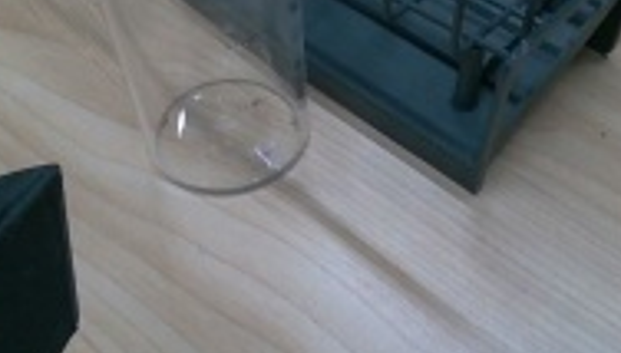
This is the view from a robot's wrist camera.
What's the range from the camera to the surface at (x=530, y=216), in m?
about 0.236 metres
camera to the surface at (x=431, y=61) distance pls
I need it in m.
about 0.254 metres
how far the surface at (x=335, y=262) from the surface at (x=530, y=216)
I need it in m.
about 0.066 metres
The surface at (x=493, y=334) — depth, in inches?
about 8.3 inches
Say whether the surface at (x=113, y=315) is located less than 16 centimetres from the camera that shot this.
no
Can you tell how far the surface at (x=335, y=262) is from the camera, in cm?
about 22.9 centimetres
